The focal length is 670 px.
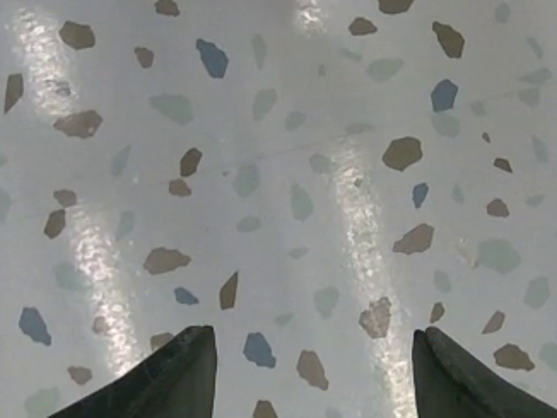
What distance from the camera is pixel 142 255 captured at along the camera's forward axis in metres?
0.310

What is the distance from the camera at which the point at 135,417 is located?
9.2cm

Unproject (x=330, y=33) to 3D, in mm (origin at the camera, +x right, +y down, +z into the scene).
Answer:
(24, -80, 313)

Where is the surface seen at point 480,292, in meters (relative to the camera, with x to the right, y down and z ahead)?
(0.096, 0.040, 0.311)

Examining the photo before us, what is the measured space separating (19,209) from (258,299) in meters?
0.115

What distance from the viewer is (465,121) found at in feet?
1.025

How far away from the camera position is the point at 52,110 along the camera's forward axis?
1.021ft

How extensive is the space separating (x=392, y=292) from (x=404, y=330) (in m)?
0.019

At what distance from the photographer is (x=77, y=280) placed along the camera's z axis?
1.015 feet

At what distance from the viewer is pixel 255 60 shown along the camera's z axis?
312 millimetres

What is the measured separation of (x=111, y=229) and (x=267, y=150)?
0.079 metres

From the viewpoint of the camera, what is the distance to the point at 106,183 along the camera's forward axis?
1.019 feet

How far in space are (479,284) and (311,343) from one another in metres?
0.084

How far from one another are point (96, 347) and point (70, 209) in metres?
0.064

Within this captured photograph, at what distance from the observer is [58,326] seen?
12.17 inches

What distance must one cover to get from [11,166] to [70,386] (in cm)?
10.3

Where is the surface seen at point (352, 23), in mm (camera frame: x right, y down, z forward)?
(34, -85, 313)

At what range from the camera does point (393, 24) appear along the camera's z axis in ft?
1.027
